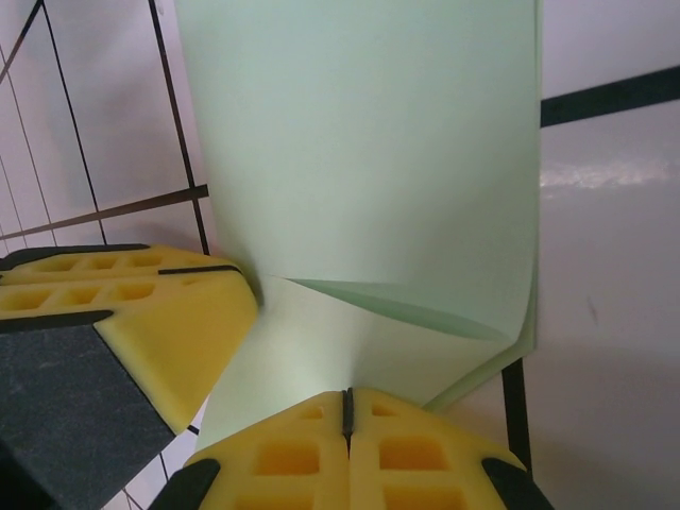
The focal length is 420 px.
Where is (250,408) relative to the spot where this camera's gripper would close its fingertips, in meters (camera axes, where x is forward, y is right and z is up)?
(0.046, -0.032, -0.015)

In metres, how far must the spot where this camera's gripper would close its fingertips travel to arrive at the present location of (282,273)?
0.041

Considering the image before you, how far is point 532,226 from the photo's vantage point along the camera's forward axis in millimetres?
66

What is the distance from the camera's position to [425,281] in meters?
0.082

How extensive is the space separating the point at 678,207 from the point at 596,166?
0.036 ft

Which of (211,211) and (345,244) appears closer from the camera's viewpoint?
(345,244)

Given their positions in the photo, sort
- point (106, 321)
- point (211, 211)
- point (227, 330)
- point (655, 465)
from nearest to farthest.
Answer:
point (655, 465)
point (106, 321)
point (227, 330)
point (211, 211)

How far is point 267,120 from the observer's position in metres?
0.103

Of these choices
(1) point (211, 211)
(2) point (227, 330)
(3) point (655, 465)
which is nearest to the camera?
(3) point (655, 465)

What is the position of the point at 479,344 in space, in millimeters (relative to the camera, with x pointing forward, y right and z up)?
(76, 26, -16)

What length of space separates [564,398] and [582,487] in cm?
1.6

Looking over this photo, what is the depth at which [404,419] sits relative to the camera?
7.5 cm

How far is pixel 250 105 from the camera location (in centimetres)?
10.6

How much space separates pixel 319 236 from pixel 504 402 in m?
0.053

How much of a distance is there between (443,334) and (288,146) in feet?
0.183

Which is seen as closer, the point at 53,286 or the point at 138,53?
the point at 53,286

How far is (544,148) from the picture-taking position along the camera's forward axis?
0.062 m

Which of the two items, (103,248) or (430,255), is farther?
(103,248)

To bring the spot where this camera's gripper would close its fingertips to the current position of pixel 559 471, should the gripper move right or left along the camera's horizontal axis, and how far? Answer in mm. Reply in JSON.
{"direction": "right", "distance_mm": 36}

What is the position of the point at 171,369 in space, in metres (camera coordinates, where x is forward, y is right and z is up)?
(0.097, -0.039, -0.025)

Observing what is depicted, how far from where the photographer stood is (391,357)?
0.300 feet

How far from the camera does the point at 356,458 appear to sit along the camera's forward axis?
0.209 feet

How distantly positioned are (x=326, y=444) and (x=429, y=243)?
40 mm

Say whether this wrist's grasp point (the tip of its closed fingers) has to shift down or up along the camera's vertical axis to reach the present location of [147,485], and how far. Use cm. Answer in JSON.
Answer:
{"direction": "down", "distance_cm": 10.9}

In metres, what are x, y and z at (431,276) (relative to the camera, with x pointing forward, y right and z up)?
(0.081, 0.018, -0.003)

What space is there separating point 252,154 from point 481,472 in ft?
0.290

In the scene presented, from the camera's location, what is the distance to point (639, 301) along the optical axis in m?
0.058
